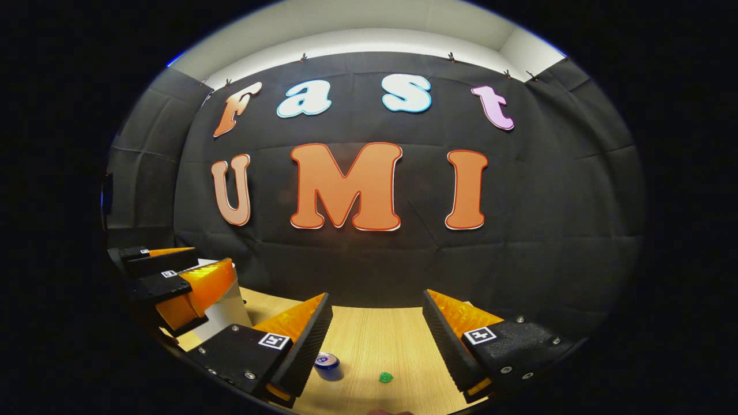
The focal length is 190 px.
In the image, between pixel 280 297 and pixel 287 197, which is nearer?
pixel 287 197

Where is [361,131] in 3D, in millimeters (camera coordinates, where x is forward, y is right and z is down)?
(551, -26, -304)

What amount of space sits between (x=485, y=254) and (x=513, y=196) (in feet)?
0.901

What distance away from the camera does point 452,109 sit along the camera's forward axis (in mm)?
534

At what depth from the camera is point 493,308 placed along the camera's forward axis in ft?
1.919

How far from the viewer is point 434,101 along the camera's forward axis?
536mm

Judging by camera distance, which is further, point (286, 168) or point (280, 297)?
point (280, 297)

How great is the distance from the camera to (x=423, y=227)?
0.565m

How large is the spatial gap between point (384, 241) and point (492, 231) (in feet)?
1.306

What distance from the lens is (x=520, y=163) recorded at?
1.735 feet

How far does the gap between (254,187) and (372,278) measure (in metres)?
0.565

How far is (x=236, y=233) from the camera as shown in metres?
0.590

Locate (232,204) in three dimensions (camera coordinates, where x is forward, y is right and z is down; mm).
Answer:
(586, -547, -38)

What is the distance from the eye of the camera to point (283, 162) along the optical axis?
0.569 metres

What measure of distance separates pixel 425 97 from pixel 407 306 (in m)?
0.913

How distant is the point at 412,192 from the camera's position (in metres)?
0.555

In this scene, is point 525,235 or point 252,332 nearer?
point 252,332
